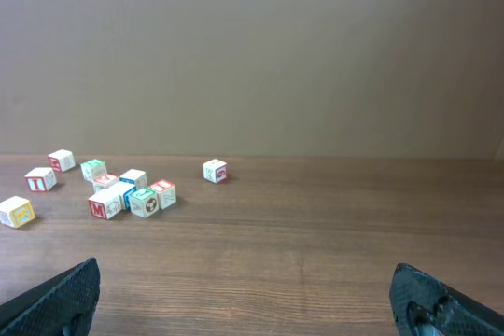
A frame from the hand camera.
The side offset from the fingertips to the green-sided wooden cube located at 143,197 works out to 0.15 metres left.
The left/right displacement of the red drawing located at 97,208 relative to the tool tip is 0.21 metres left.
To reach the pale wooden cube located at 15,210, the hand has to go left.
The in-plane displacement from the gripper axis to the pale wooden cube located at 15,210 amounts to 0.31 metres left and 0.15 metres down.
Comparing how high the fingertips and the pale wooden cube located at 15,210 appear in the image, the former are lower.
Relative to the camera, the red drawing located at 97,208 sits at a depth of 0.43 metres.
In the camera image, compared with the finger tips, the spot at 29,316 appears lower.
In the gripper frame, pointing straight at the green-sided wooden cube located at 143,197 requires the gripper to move down.
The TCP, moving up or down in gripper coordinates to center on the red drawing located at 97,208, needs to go 0.16 metres down.
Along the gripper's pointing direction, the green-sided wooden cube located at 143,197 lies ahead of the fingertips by 0.30 metres.
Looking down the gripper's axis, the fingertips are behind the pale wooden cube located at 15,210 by 0.27 metres.
